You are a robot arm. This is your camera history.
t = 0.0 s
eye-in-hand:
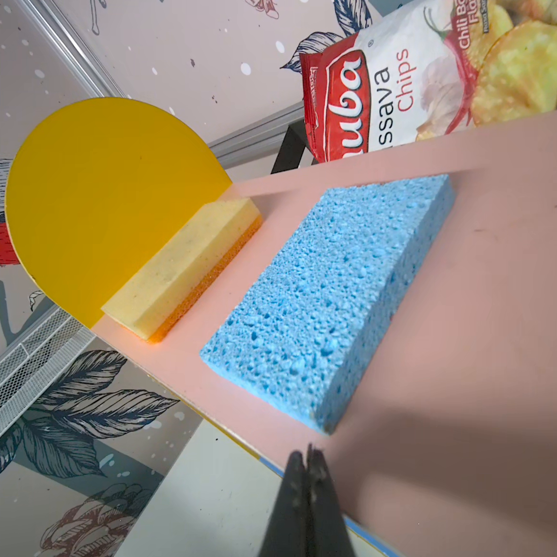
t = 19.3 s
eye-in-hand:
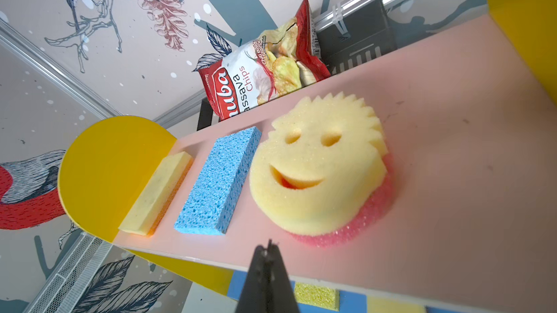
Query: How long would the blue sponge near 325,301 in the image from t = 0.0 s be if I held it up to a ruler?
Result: 11.5 centimetres
